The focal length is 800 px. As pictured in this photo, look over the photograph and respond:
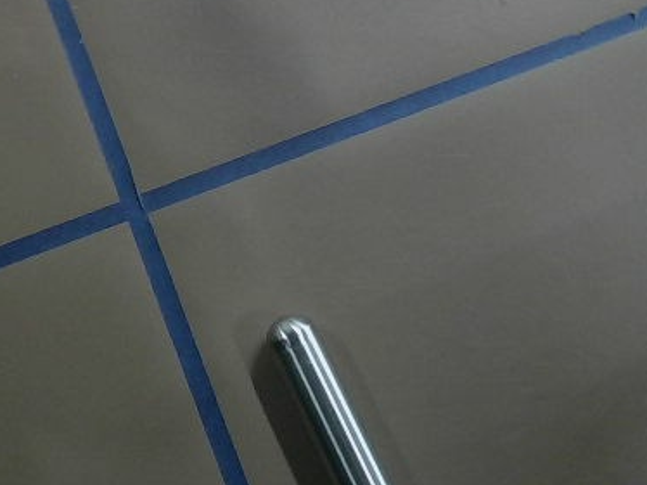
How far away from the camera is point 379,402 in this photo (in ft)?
1.250

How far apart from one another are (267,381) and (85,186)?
0.126 metres

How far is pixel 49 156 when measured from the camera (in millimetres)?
372

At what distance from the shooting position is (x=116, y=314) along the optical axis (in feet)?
1.214

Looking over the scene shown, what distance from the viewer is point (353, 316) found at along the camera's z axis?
0.383 meters

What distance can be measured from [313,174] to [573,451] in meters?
0.179

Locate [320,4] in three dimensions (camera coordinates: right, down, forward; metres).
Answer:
(-0.001, -0.117, 0.393)

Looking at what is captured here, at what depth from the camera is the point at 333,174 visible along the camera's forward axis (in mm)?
387

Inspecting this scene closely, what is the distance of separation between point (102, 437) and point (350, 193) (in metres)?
0.162

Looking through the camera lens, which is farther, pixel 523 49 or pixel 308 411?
pixel 523 49

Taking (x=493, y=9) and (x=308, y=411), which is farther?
(x=493, y=9)

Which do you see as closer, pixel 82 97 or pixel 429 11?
pixel 82 97

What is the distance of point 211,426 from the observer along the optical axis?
1.217 feet

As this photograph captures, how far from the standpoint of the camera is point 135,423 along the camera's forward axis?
0.367m

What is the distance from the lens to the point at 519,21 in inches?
15.94

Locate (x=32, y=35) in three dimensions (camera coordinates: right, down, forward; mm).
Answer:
(-140, -99, 375)

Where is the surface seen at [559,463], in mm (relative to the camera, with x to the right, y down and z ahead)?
(110, 103, 389)

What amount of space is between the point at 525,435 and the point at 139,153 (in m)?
0.226

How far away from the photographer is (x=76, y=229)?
14.61 inches

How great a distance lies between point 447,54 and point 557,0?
0.064 meters

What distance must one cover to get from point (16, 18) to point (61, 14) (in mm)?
21
